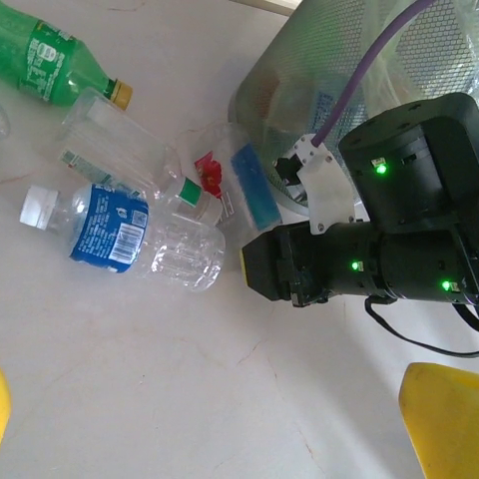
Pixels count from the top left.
Could you tell me the side and height adjustment to line the gripper up with the green bottle at <27, 50> in cm? Use a full sentence.

Lining up the fingers on the green bottle at <27, 50> means moving them 14 cm to the left and 7 cm up.

Suppose you drive the end effector forward by 21 cm. Would you still come up short of the squarish bottle at <117, 151>? Answer yes or no.

Yes.

What is the separation between the fingertips and the white-capped bottle at <127, 236> in cm? Use a full sentence.

The Euclidean distance from the gripper fingertips to the white-capped bottle at <127, 236> is 21 cm.

If the jaws kept going straight ahead, would they pass within 4 cm of the squarish bottle at <117, 151>? Answer yes or no.

No.

